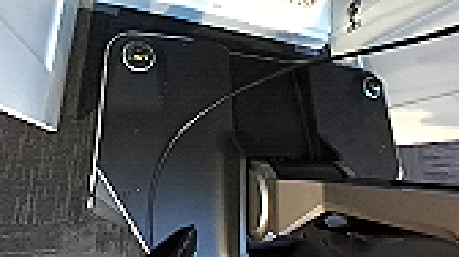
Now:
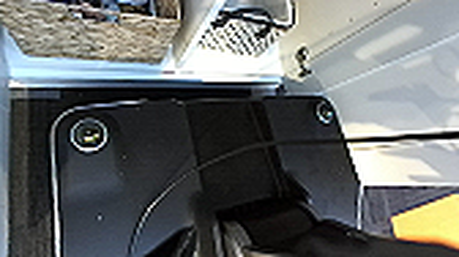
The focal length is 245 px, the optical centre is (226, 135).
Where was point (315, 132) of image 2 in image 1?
[359, 105]
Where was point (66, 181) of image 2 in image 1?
[113, 91]
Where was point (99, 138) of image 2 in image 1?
[147, 61]
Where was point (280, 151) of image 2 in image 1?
[317, 114]
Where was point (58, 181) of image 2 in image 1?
[106, 90]
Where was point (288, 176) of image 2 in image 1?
[321, 138]
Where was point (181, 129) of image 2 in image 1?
[222, 71]
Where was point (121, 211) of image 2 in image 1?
[156, 130]
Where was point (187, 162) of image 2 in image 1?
[223, 102]
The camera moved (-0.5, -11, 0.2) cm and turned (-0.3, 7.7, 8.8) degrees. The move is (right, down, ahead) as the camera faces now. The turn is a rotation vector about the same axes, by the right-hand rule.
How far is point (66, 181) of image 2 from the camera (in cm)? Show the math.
Match in image 1: (113, 91)
Lens distortion: small
Without the rotation = (113, 91) rotated by (0.3, -7.7, -8.8) degrees = (64, 108)
Parallax in y = 108 - 181 = -73 px
Pixels from centre = 108 - 135 = -27 px
Depth = (focal length · move down - pixels from centre · move ahead) / parallax = (245 · (-11) - (-27) · 0.2) / (-73) = (-2695 - (-5.4)) / (-73) = -2689.6 / (-73) = 36.8 cm
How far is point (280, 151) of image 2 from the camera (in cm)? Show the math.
Match in image 1: (317, 114)
Lens distortion: small
Without the rotation = (317, 114) rotated by (0.3, -7.7, -8.8) degrees = (277, 103)
Parallax in y = 103 - 151 = -48 px
Pixels from centre = 103 - 135 = -32 px
Depth = (focal length · move down - pixels from centre · move ahead) / parallax = (245 · (-11) - (-32) · 0.2) / (-48) = (-2695 - (-6.4)) / (-48) = -2688.6 / (-48) = 56.0 cm
